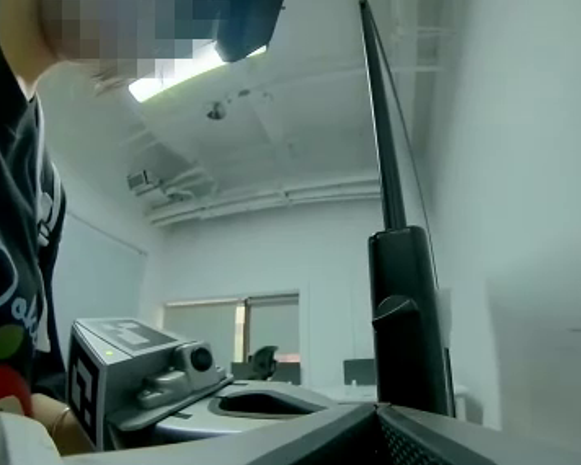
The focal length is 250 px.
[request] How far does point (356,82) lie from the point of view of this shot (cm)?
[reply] 214.2 cm
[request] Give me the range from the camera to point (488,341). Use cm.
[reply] 97.8 cm
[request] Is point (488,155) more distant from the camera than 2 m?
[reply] no
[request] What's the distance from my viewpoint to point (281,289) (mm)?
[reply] 2572 mm
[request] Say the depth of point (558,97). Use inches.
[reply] 17.3 in
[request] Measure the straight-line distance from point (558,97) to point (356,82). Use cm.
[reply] 195.2 cm
